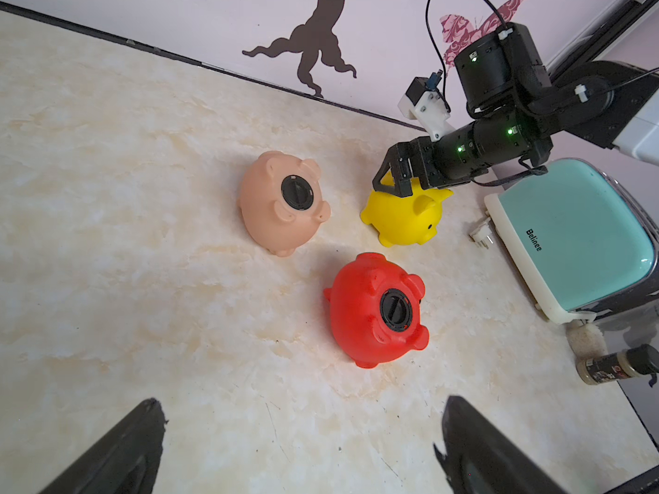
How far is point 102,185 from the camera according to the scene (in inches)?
13.98

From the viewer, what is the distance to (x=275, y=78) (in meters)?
0.644

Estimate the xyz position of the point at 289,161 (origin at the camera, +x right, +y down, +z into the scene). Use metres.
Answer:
(-0.051, -0.098, 0.376)

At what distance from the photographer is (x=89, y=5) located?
460mm

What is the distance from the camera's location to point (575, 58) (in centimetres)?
80.6

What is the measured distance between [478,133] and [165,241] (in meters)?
0.386

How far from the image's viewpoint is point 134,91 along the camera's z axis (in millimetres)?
446

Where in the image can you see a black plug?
(297, 192)

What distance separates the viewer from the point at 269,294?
1.282ft

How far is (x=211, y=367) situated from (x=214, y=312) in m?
0.056

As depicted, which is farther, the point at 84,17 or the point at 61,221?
the point at 84,17

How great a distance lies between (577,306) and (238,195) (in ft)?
1.987

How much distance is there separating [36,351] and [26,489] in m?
0.098

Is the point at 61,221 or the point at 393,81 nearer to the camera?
the point at 61,221

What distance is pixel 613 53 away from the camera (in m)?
0.766

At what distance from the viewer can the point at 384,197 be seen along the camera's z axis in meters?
0.493

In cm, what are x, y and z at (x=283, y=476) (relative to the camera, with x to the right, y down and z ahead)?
(-4.6, 20.8, 30.6)

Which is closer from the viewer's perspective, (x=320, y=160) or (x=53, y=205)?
(x=53, y=205)
